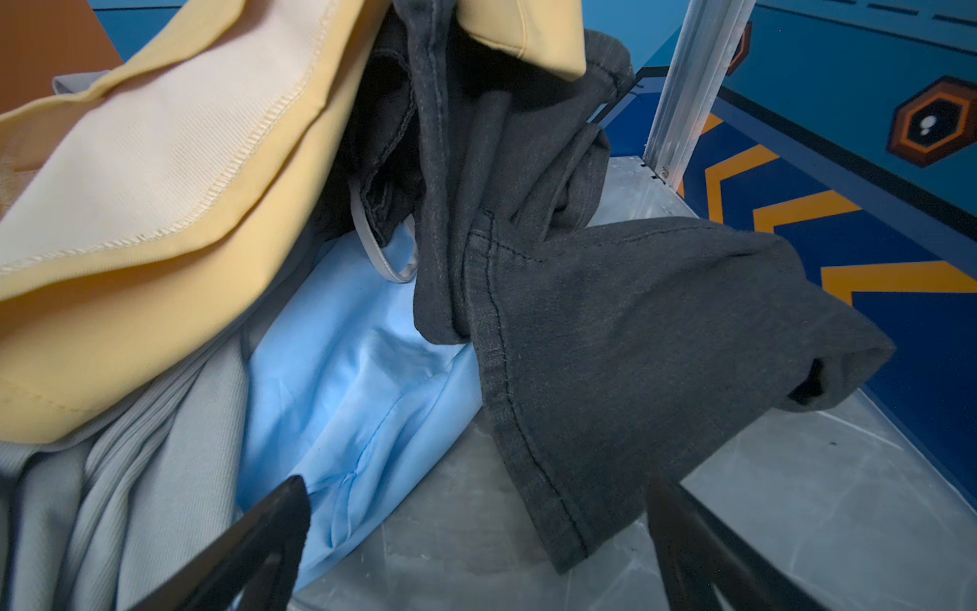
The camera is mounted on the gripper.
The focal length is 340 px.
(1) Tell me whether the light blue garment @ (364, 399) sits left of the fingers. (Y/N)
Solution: Y.
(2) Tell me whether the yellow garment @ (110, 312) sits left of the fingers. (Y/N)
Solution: Y.
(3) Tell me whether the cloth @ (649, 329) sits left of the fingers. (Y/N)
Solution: N.
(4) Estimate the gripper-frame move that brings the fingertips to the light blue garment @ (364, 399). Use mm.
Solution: 52 mm left, then 28 mm down, then 64 mm forward.
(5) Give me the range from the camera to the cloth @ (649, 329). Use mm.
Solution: 187 mm.
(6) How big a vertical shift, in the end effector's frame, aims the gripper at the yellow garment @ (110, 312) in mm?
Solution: 26 mm up.
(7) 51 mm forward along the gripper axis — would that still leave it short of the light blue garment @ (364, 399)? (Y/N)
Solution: Y.
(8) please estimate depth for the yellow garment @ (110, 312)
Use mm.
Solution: 124 mm.
